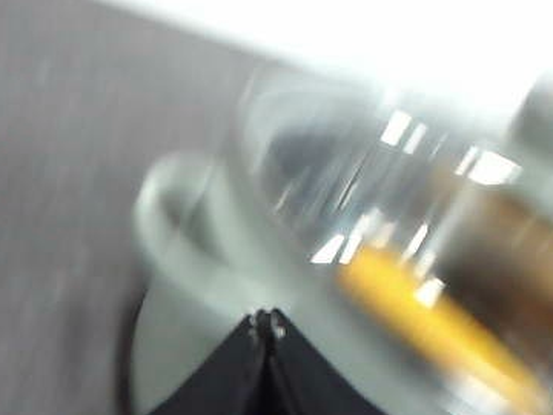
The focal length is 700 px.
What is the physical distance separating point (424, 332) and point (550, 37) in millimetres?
727

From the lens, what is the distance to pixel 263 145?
0.916ft

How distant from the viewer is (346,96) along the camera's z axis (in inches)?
13.97

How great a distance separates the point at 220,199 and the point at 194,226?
17mm

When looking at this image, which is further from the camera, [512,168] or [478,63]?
[478,63]

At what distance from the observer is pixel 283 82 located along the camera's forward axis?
12.79 inches

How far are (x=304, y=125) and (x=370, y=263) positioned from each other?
7.4 centimetres

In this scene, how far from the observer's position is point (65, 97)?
53.5 cm

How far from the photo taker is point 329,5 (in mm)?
812

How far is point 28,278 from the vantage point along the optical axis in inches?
14.05

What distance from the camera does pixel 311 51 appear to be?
0.840m

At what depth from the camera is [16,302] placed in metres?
0.341

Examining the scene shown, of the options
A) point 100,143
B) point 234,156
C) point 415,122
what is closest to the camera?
point 234,156

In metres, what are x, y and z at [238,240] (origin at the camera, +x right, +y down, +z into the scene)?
(-0.013, 0.011, 0.234)

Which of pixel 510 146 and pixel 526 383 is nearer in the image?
pixel 510 146

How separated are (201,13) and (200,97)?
0.605ft

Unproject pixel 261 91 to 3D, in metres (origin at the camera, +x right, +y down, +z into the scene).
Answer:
(-0.006, -0.052, 0.307)

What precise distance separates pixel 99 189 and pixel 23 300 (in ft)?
0.400

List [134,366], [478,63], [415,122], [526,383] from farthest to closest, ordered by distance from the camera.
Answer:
1. [478,63]
2. [415,122]
3. [526,383]
4. [134,366]

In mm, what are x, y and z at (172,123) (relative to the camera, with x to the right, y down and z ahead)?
(-86, -70, 576)

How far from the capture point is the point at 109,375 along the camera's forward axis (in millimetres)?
328

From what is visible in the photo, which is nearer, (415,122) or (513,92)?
(415,122)

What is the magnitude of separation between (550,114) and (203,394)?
200 mm
